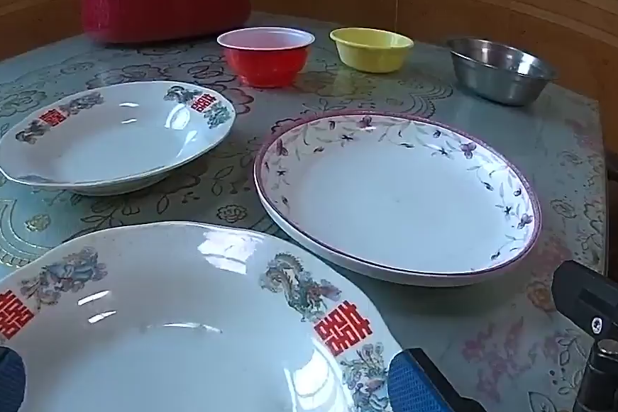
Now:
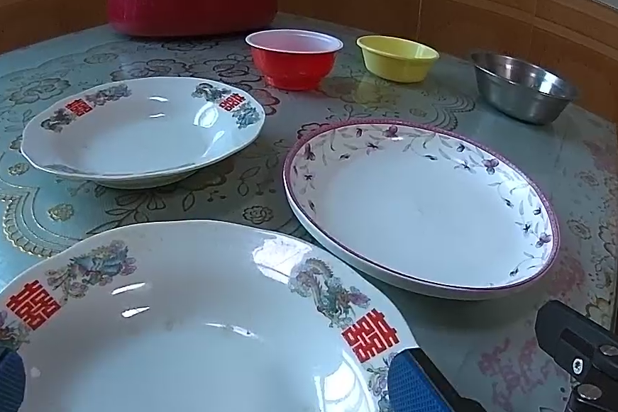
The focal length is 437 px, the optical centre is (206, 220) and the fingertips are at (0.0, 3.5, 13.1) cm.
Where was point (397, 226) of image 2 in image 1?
[372, 217]
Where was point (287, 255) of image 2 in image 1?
[257, 252]
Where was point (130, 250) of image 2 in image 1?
[100, 256]
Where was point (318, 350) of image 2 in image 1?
[290, 345]
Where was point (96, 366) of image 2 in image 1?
[72, 373]
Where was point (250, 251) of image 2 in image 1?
[220, 250]
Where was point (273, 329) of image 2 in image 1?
[245, 327]
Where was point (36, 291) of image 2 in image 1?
[10, 300]
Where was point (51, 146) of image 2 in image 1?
[25, 158]
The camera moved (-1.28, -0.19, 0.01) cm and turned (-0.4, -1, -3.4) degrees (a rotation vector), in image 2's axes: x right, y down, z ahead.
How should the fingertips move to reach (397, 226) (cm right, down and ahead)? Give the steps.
Same point in image 1: (372, 217)
Lens distortion: too large to triangulate
Depth ~ 27.6 cm
Right of the camera ~ 12.9 cm
Down from the camera ~ 0.4 cm
From the fingertips = (right, down, depth) - fingertips = (12.9, 0.4, 27.6) - (0.0, 3.5, 13.1) = (12.9, -3.1, 14.5) cm
If I closed now, would that point be between the fingertips? no
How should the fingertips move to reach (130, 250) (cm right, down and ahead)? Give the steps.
Same point in image 1: (100, 256)
Lens distortion: small
Without the rotation = (100, 256) rotated by (0.4, 1, 3.4) degrees = (106, 247)
Disparity in x = 106 - 130 = -24 px
Pixels from centre = 106 - 206 = -100 px
Depth = (focal length * move right - pixels from centre * move ahead) / disparity = (437 * (-1.28) - (-100) * 0.01) / (-24) = (-559.36 - (-1)) / (-24) = -558.36 / (-24) = 23.3 cm
Right of the camera = (x - centre x) * depth / focal length = (130 - 206) * 23.3 / 437 = -4.1 cm
Down from the camera = (y - centre y) * depth / focal length = (250 - 220) * 23.3 / 437 = 1.6 cm
From the fingertips = (right, down, depth) - fingertips = (-4.1, 1.6, 23.3) - (0.0, 3.5, 13.1) = (-4.1, -1.9, 10.2) cm
If I closed now, would that point be between the fingertips? no
